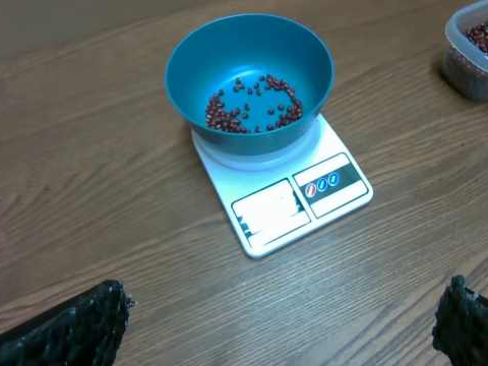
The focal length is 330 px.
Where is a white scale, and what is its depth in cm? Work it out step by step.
Position in the image: (290, 188)
Edges: (219, 198), (339, 138)
Span in pixels = √((339 − 219)² + (198 − 138)²) = 134 px
True span ≈ 15.2 cm
Depth = focal length × true span ÷ span in pixels = 330 × 15.2 ÷ 134 = 37.4 cm
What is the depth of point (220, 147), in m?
0.331
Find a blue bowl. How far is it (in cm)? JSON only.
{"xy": [247, 46], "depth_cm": 38.9}
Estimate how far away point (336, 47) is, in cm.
49.7
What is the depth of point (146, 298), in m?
0.322
